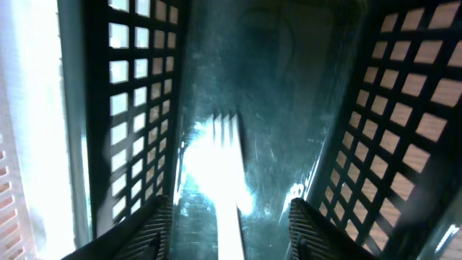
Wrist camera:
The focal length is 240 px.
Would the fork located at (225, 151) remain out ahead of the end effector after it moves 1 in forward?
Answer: Yes.
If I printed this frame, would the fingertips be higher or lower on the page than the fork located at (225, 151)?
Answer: Lower.
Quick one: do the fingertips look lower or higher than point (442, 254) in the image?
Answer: Higher.
